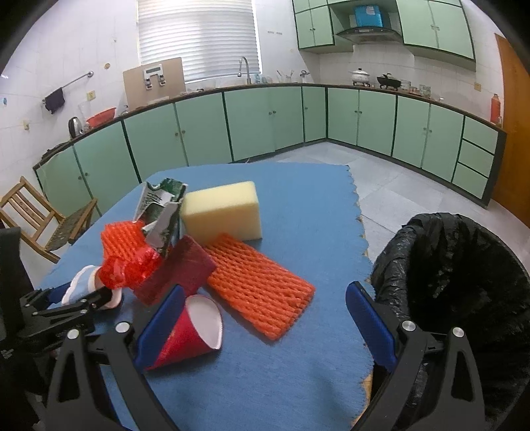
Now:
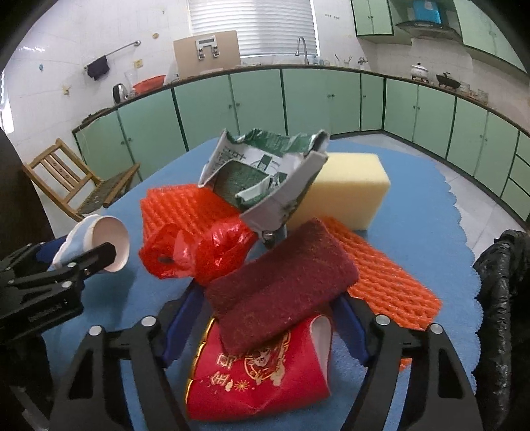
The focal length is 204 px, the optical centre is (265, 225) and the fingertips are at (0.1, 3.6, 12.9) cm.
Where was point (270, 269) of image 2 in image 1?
[168, 270]
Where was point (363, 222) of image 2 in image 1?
[250, 233]
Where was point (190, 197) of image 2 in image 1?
[131, 229]
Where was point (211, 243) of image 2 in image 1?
[136, 263]
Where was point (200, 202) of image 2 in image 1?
[138, 232]
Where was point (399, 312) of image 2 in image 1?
[270, 295]
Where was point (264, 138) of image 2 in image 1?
[171, 184]
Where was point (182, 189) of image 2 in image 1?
[125, 224]
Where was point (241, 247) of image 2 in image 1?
[155, 261]
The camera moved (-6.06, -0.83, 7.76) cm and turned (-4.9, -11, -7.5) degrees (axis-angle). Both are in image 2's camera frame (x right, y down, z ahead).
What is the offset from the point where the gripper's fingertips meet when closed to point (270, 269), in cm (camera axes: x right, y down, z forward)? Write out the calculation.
Same point in image 1: (168, 270)
Lens distortion: too large to triangulate
Estimated depth ≈ 11.0 cm
Right of the camera = (x − centre x) × depth ÷ focal length = (270 − 265) × 11.0 ÷ 204 = 0.3 cm
Down from the camera = (y − centre y) × depth ÷ focal length = (269 − 225) × 11.0 ÷ 204 = 2.4 cm
Offset = (right, down, depth) − fingertips = (0.3, 2.4, 11.0) − (0.1, 3.6, 12.9) = (0.2, -1.2, -1.9) cm
Would closing now pinch that exact spot? maybe
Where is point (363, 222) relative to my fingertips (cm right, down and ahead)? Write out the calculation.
Same point in image 1: (250, 233)
Lens distortion: too large to triangulate
Estimated depth ≈ 18.5 cm
Right of the camera ≈ 9.7 cm
Down from the camera ≈ -0.3 cm
Offset = (right, down, depth) − fingertips = (9.7, -0.3, 18.5) − (0.1, 3.6, 12.9) = (9.6, -3.9, 5.6) cm
Would closing now pinch that exact spot? no
